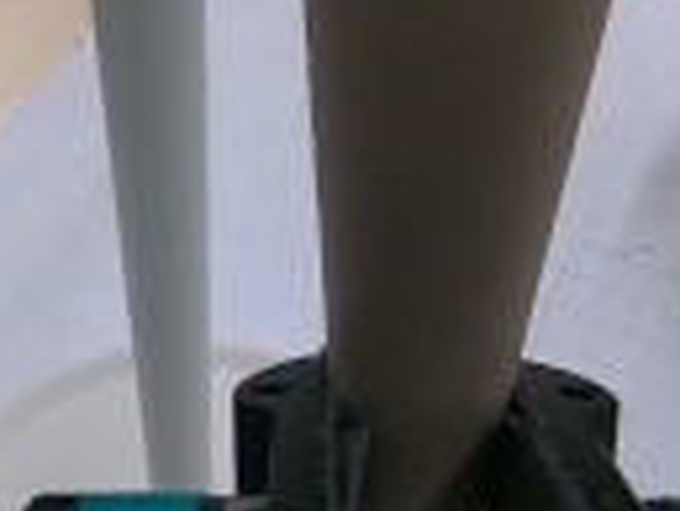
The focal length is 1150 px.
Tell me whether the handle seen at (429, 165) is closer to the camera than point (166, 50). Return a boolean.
true
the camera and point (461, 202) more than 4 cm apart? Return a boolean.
true
